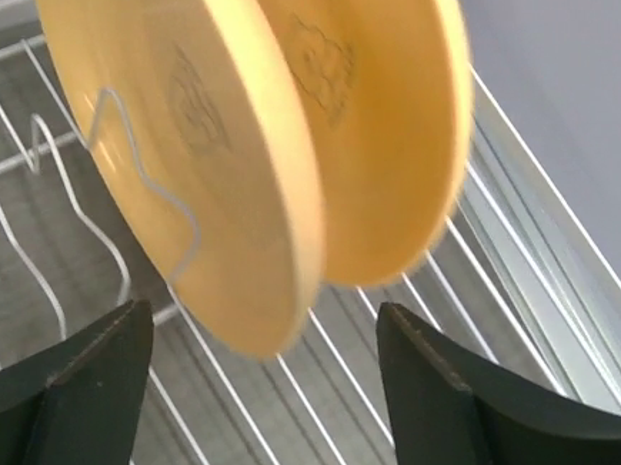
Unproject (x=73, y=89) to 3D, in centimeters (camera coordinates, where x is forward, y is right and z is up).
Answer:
(27.4, -11.9, 7.2)

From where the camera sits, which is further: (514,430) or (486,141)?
(486,141)

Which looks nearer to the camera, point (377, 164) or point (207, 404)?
point (377, 164)

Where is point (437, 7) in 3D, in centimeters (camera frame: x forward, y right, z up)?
(17.2, 3.8, 6.8)

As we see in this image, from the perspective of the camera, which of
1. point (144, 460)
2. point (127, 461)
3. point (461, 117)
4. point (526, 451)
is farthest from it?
point (144, 460)

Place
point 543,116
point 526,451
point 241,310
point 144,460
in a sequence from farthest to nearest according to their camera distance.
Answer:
point 543,116 → point 144,460 → point 241,310 → point 526,451

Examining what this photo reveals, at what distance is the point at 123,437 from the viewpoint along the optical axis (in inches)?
4.66

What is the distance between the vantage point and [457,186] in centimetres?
19.3

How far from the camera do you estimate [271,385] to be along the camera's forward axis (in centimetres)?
30.8

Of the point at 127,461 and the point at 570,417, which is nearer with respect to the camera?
the point at 570,417

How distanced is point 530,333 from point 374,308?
108mm

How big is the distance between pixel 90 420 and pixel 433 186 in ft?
0.459

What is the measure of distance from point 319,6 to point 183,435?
218 millimetres

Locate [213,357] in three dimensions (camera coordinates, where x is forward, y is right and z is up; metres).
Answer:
(0.302, -0.053, -0.069)

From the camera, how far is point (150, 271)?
304mm

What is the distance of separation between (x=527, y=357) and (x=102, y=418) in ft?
1.038

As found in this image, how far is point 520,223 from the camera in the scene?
39.6 cm

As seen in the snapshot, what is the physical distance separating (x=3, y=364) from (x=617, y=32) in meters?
0.396

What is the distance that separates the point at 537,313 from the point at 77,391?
341 millimetres

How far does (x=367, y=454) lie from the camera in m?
0.313

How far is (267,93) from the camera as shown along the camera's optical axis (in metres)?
0.143

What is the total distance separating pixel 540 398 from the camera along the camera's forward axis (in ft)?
0.279

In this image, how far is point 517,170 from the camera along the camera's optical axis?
44.9cm
